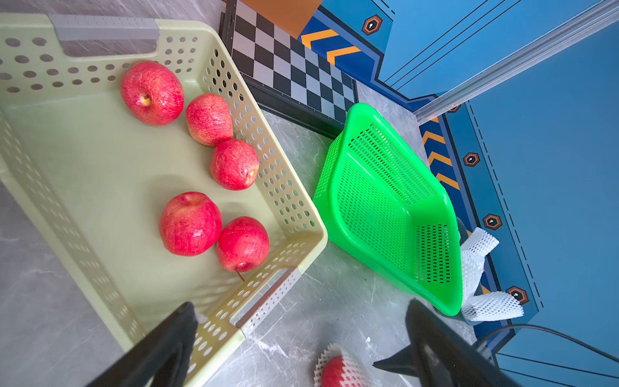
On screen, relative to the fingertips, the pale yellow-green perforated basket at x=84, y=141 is higher.
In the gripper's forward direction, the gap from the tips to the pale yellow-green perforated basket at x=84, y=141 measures 161 millimetres.
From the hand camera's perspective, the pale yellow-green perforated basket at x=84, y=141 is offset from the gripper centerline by 29 millimetres up.
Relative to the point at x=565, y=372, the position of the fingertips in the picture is higher.
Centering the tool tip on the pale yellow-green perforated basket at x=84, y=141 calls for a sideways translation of 228 millimetres to the left.
